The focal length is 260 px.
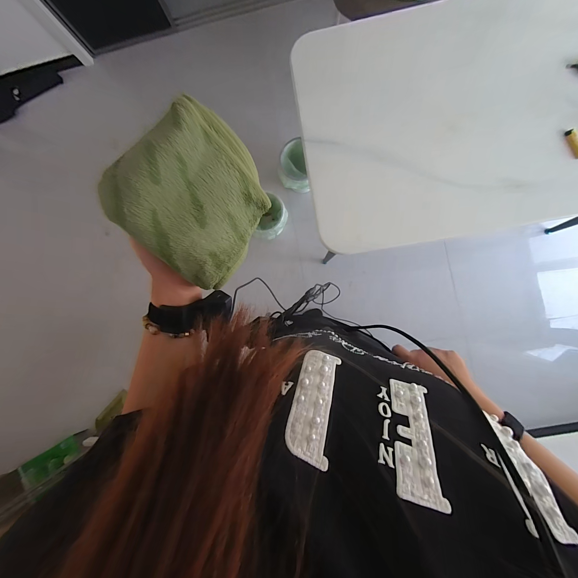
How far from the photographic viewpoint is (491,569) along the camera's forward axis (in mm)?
137

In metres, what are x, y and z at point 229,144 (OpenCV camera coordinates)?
(-0.072, -0.175, 0.312)

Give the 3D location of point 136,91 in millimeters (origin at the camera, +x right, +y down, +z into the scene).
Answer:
(-1067, -1388, 1810)

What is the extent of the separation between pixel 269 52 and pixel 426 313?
1.977m

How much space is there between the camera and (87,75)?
1644 mm

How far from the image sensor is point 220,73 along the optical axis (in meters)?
1.798

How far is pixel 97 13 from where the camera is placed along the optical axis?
1465 millimetres

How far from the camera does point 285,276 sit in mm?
1556

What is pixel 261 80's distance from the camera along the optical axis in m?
1.855

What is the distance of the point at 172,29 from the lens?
1.599m

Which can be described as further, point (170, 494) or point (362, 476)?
point (362, 476)

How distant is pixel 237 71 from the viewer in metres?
1.810

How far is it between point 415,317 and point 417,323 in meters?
0.036

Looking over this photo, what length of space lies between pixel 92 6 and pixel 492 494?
2453 millimetres

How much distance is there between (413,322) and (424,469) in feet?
4.738

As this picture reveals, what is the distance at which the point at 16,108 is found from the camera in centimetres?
161.1

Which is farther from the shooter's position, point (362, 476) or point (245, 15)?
point (245, 15)

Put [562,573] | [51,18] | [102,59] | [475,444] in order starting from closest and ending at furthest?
[562,573]
[475,444]
[51,18]
[102,59]

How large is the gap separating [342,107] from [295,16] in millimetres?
1314

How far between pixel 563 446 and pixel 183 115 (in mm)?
2602

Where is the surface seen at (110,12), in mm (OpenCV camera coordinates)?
(-1020, -1580, 1473)

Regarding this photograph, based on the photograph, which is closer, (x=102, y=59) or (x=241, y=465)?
(x=241, y=465)

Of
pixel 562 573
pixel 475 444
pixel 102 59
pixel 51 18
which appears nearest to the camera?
pixel 562 573
